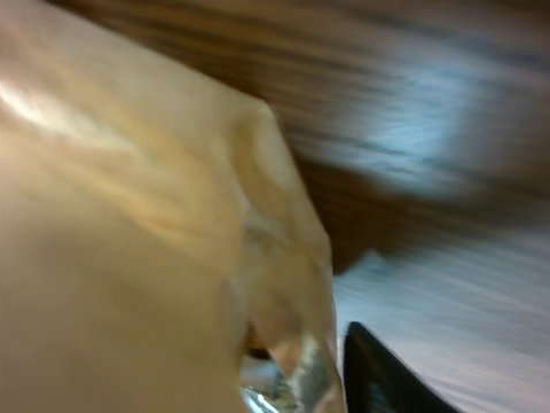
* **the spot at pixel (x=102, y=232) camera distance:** 91 millimetres.
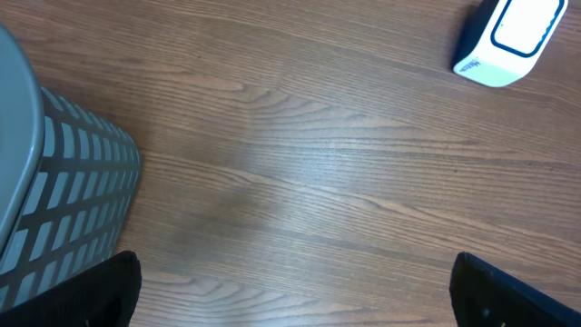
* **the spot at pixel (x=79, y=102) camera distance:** 402 millimetres.
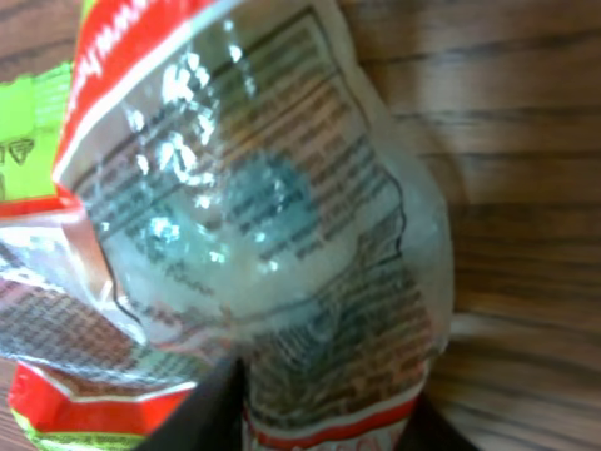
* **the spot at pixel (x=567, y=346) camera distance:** 79 millimetres.
